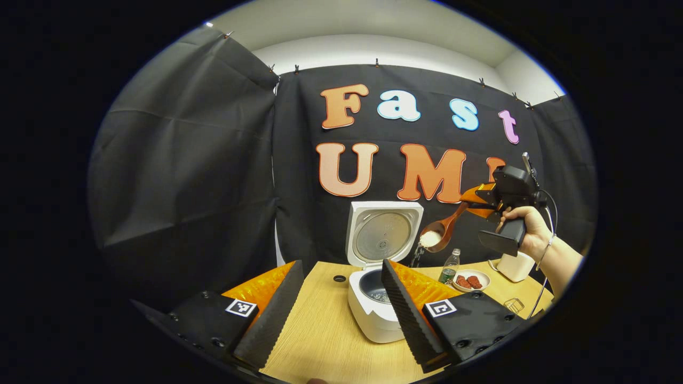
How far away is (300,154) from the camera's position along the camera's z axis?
0.912 m

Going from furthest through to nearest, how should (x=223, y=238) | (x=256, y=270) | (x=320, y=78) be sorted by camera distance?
(x=320, y=78) > (x=256, y=270) > (x=223, y=238)

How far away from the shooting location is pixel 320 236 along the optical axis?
96.5 centimetres

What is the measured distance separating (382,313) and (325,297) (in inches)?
13.43

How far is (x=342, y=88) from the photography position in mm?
812

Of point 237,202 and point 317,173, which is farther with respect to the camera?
point 317,173

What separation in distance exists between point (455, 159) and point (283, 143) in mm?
951

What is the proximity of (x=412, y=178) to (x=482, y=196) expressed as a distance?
0.546m

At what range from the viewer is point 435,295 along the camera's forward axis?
0.248 ft

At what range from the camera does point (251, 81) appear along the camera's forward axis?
2.062ft

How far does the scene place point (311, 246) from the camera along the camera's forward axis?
98.8 centimetres

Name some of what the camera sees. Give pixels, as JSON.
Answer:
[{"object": "rice cooker", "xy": [375, 304]}, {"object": "table", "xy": [319, 330]}]

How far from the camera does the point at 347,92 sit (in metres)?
0.809

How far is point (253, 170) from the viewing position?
30.13 inches

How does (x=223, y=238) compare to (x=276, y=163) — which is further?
(x=276, y=163)

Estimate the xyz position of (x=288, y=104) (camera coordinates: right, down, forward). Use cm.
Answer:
(-32.6, -62.0, 87.9)

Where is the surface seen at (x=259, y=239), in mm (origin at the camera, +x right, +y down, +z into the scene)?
(-436, 278, 803)

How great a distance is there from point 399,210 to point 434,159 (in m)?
0.477
